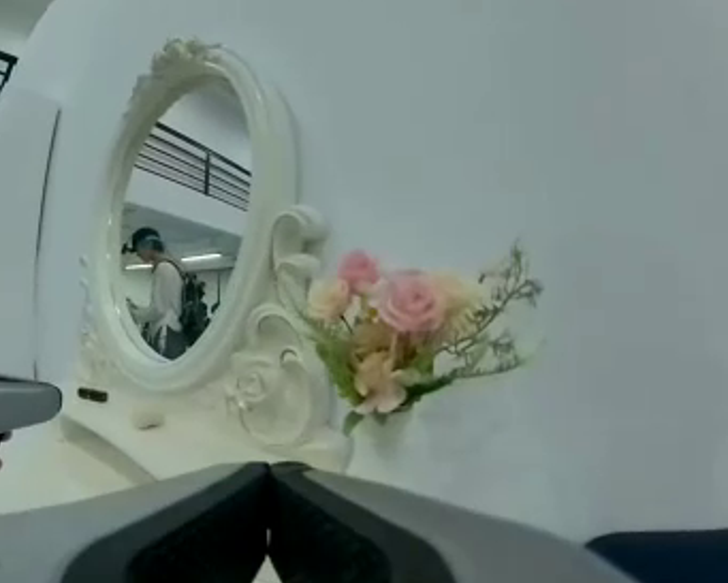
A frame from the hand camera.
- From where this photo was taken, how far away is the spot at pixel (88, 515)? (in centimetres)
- Estimated at 4.5 cm.
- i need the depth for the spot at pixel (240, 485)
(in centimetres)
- Its depth is about 7.9 cm.
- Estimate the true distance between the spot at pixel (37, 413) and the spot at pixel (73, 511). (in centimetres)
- They're about 14.9 cm apart.
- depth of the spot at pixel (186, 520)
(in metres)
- About 0.056 m from the camera.
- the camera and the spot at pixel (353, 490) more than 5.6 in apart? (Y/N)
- N.
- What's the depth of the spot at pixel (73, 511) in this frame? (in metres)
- The camera is 0.044 m from the spot at pixel (73, 511).
